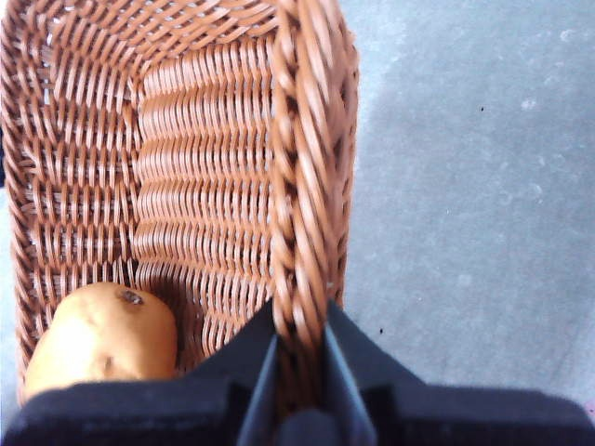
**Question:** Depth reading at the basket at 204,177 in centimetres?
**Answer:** About 20.7 centimeters from the camera.

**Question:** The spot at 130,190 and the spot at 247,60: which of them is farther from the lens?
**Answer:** The spot at 130,190 is the more distant one.

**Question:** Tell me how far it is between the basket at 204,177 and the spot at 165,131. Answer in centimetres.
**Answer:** Just about 4.2 centimeters.

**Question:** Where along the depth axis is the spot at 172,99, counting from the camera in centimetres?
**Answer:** Its depth is about 22.3 centimeters.

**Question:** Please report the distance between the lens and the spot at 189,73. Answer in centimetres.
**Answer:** The depth is 21.6 centimeters.

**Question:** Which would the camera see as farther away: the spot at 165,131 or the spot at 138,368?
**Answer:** Farther: the spot at 165,131

